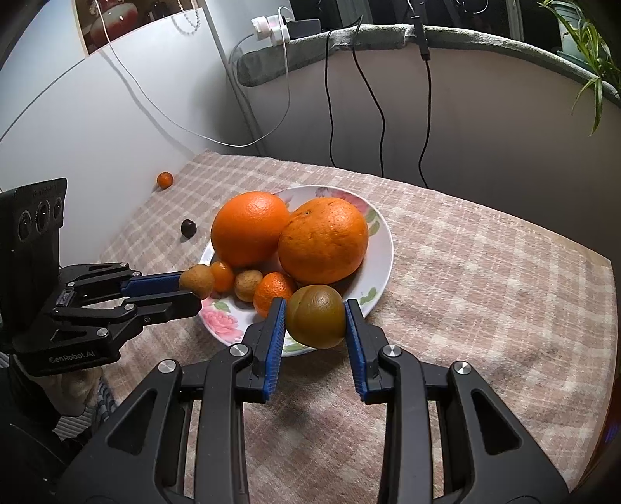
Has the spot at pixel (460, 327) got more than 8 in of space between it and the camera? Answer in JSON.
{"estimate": false}
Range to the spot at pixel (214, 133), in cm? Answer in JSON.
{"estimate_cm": 53.7}
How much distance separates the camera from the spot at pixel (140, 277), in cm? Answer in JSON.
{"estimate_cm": 14.5}
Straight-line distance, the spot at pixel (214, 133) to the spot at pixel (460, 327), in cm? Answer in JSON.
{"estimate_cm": 64.0}
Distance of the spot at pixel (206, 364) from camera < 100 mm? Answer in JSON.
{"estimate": true}
